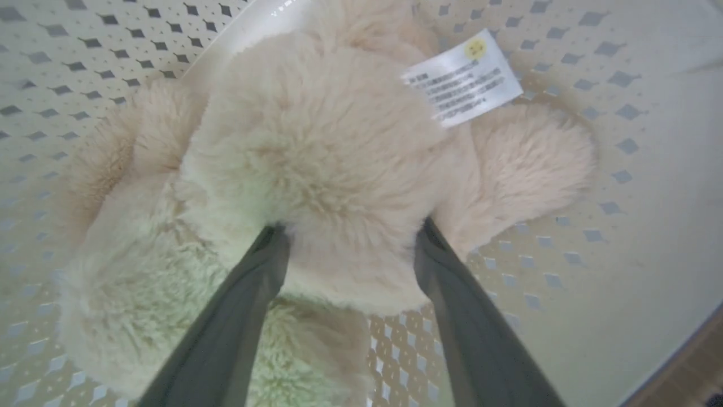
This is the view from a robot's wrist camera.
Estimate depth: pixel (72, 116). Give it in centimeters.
16.4
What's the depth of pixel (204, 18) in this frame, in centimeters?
17.2
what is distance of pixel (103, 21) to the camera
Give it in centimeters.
14.8
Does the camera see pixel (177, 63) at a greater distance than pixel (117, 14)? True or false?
true
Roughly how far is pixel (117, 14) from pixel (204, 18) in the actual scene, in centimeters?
4.7
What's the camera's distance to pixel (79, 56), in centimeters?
15.0
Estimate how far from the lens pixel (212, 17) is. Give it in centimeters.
17.3
